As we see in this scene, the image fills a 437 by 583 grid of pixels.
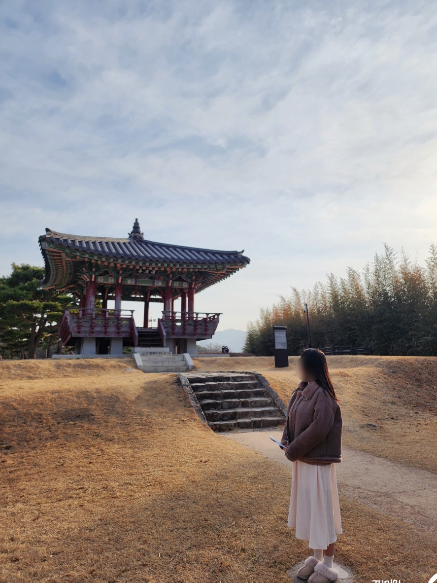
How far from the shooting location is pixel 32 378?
10.9 metres

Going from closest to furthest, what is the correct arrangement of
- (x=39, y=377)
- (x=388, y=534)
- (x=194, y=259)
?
(x=388, y=534) < (x=39, y=377) < (x=194, y=259)

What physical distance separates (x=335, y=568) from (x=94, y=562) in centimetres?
182

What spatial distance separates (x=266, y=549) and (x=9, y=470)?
379 centimetres

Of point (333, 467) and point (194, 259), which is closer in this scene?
point (333, 467)

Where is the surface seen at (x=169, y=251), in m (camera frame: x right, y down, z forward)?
(-2.47, -2.00, 19.03)

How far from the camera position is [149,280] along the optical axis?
59.4ft

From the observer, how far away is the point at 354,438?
720 centimetres

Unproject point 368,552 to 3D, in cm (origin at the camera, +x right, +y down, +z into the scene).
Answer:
(118, 206, 297)

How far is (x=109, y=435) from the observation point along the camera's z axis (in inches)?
250

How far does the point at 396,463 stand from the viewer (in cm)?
562

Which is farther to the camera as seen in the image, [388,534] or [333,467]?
[388,534]

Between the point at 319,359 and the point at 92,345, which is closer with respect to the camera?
the point at 319,359

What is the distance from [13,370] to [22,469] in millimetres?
7046

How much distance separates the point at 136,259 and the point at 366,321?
39.2 ft

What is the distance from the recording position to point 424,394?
10715mm

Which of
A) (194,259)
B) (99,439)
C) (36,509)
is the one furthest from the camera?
(194,259)

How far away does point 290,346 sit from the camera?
23740 millimetres

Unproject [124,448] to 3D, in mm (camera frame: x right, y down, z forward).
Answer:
(-1470, 2446, 5906)

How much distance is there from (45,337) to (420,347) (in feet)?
81.2

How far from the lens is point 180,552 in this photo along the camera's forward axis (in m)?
3.02

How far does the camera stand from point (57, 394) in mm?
7773

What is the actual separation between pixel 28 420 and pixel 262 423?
14.7 feet
